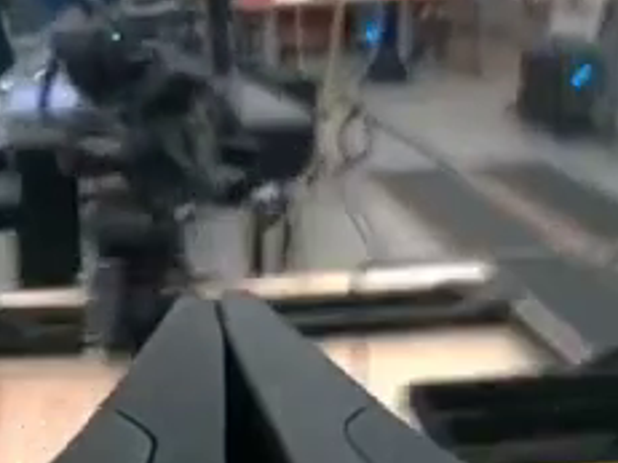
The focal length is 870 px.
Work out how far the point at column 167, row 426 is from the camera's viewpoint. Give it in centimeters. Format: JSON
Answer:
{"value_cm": 7}
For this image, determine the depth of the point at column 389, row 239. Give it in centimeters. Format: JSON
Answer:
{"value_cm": 394}
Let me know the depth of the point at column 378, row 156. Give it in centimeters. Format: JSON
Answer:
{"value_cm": 507}
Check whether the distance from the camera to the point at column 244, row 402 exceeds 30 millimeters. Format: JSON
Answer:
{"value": true}
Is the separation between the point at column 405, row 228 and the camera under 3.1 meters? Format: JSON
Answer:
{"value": false}
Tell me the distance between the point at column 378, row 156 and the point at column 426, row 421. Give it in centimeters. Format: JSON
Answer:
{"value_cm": 452}
